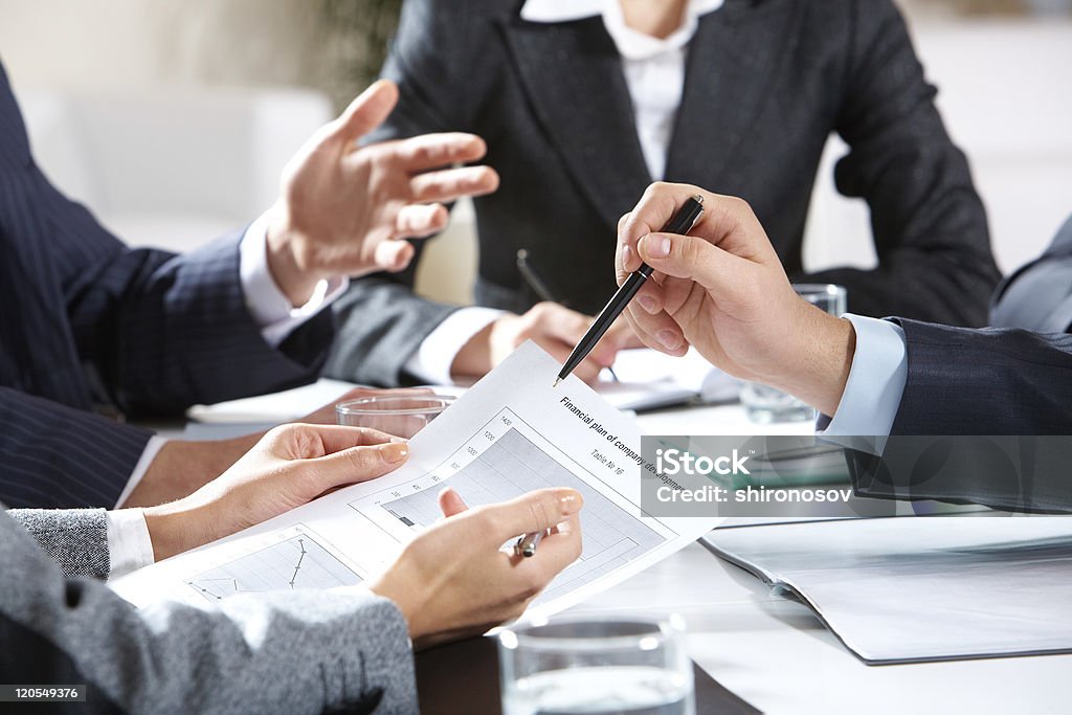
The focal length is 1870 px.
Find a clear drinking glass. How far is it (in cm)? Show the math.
Position in the image: (778, 400)
Endpoints: (762, 423), (831, 284)
Size in the image = sqrt((831 - 762)**2 + (423 - 284)**2) = 155 px
Physical size ~ 10.5 cm
Depth = focal length * physical size / size in the image = 1870 * 10.5 / 155 = 126.7 cm
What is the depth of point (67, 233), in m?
1.445
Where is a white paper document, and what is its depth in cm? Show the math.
Position in the image: (481, 472)
Endpoints: (116, 583), (639, 450)
Size in the image = sqrt((639 - 116)**2 + (583 - 450)**2) = 540 px
Physical size ~ 27.4 cm
Depth = focal length * physical size / size in the image = 1870 * 27.4 / 540 = 94.9 cm
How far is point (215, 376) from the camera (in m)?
1.366
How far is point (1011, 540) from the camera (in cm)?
101.5
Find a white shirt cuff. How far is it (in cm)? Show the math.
Position in the image: (270, 293)
Endpoints: (241, 240), (302, 324)
Size in the image = sqrt((302 - 241)**2 + (324 - 240)**2) = 104 px
Physical size ~ 7.6 cm
Depth = focal length * physical size / size in the image = 1870 * 7.6 / 104 = 136.7 cm
